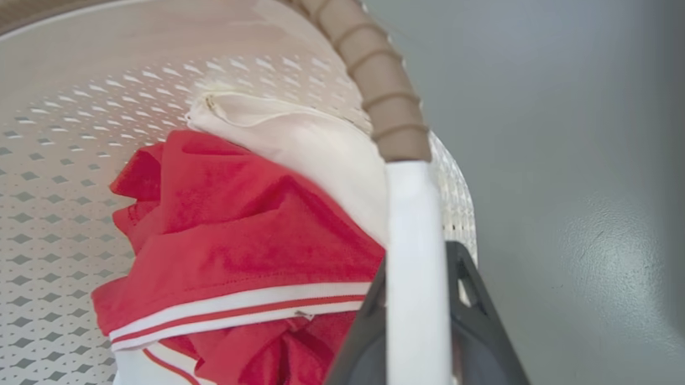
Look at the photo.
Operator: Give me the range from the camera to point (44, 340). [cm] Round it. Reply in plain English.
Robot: From where the picture was taken, point (44, 340) is about 25 centimeters away.
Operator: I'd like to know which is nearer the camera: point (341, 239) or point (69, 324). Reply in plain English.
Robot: Out of point (341, 239) and point (69, 324), closest to the camera is point (341, 239).
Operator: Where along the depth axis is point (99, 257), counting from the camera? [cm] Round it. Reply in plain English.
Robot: The distance from the camera to point (99, 257) is 27 centimeters.
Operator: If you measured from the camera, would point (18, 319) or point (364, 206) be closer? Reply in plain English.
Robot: Between point (18, 319) and point (364, 206), the lens is nearest to point (364, 206).
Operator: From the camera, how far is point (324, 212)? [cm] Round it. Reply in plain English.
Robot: Along the camera's viewing axis, point (324, 212) is 18 centimeters out.
